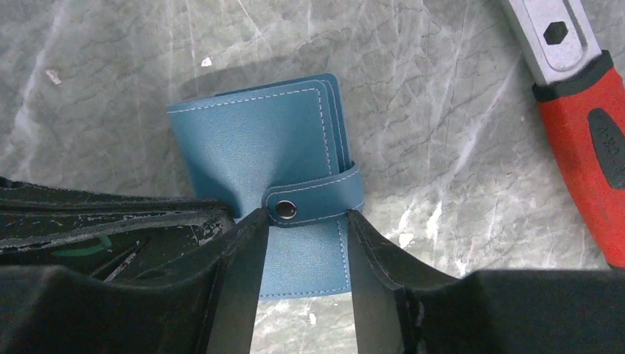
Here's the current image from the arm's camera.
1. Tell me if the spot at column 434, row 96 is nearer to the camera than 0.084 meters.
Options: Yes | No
No
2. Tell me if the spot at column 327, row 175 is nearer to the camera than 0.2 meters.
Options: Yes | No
Yes
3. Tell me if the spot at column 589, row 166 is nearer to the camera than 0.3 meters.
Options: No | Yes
Yes
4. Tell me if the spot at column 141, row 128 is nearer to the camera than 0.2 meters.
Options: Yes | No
Yes
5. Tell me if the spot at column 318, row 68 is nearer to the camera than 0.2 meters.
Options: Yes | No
Yes
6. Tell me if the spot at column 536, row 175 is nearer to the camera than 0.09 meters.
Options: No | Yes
No
